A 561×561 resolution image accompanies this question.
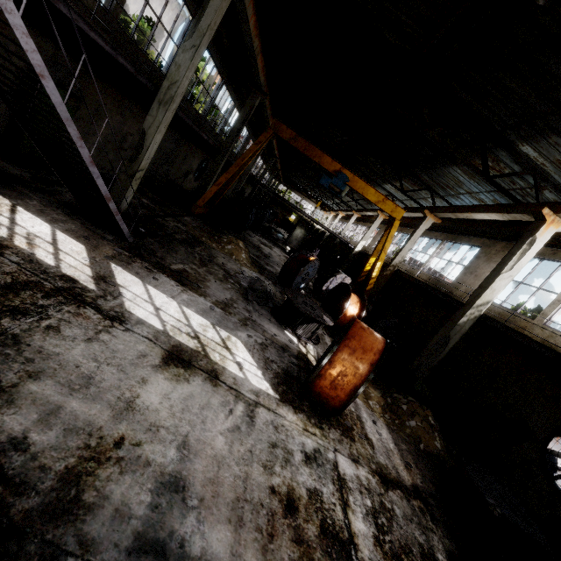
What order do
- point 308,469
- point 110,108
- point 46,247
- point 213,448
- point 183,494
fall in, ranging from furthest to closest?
point 110,108 > point 46,247 > point 308,469 > point 213,448 > point 183,494

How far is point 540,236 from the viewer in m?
9.21

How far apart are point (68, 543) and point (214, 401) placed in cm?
237

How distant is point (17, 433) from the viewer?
106 inches

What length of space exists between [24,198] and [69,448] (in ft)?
21.3

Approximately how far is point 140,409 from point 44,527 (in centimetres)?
143

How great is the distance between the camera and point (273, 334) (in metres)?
8.27

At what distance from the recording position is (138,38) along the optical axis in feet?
68.4

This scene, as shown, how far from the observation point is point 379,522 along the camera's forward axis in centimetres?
439

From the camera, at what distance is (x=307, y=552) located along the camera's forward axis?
10.9 feet

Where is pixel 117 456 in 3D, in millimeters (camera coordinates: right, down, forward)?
(-1763, 1896, 3025)

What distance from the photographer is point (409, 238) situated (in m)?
17.3

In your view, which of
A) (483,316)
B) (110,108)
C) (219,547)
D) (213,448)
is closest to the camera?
(219,547)

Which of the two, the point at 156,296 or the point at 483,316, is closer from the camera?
the point at 156,296

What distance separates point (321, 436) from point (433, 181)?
679 inches

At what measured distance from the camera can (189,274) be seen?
842 centimetres

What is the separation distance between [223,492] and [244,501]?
0.93ft

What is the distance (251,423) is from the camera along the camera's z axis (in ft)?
15.1

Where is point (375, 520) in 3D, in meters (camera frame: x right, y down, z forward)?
(1.49, 3.75, 4.39)

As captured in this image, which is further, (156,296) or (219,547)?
(156,296)

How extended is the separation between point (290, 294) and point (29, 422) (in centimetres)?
744

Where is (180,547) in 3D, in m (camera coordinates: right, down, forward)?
(-0.95, 2.54, 2.67)

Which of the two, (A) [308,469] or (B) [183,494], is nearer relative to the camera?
(B) [183,494]
